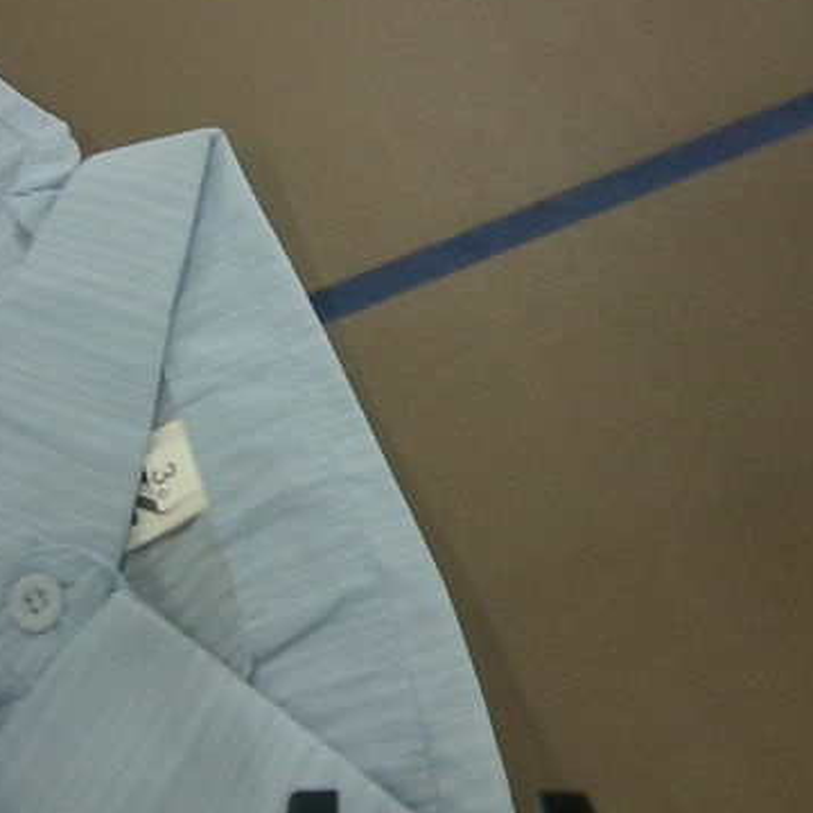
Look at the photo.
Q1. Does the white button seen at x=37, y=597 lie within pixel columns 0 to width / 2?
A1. Yes.

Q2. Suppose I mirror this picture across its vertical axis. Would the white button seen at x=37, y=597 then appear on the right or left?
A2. Right.

